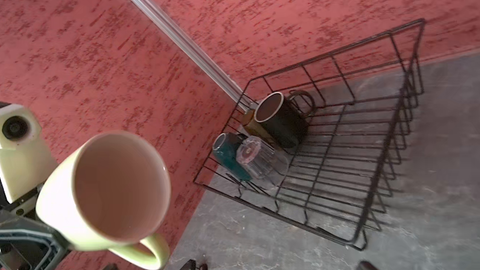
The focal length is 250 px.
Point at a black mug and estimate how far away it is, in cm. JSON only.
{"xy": [280, 116], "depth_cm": 51.7}
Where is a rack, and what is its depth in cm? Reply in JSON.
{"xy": [363, 81], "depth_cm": 55.6}
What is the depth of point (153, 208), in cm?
20.9
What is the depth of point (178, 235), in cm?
82.6
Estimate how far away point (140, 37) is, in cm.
76.8
